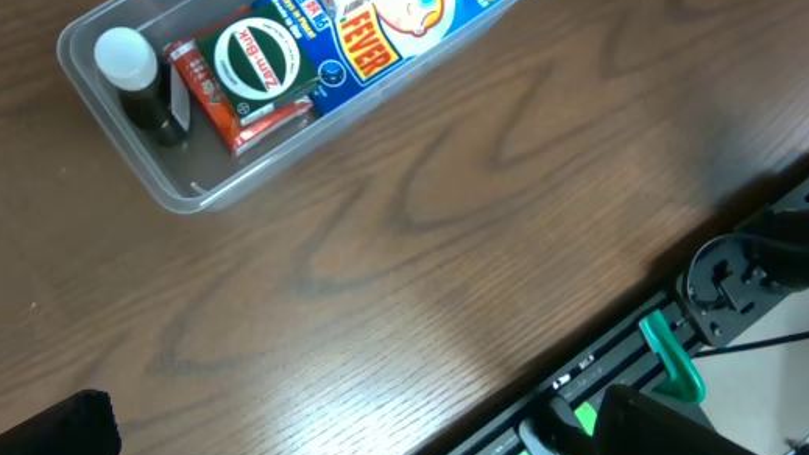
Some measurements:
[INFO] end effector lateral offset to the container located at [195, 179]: 11.4 centimeters left
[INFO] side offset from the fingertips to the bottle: 11.5 centimeters left
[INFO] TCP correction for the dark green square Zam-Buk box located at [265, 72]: 5.2 centimeters left, 2.1 centimeters up
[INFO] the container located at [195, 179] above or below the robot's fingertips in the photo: above
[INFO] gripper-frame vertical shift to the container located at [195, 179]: 6.1 centimeters down
